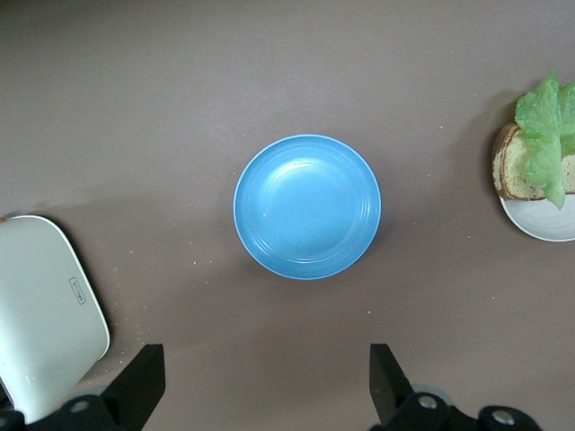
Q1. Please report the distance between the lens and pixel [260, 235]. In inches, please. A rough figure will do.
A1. roughly 19 inches

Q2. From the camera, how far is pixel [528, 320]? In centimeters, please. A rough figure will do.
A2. roughly 54 centimeters

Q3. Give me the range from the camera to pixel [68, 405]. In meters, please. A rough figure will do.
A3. roughly 0.10 meters

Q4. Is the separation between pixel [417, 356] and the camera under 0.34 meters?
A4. nope

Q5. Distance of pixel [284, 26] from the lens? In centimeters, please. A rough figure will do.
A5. roughly 44 centimeters

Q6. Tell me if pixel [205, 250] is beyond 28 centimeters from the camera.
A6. yep

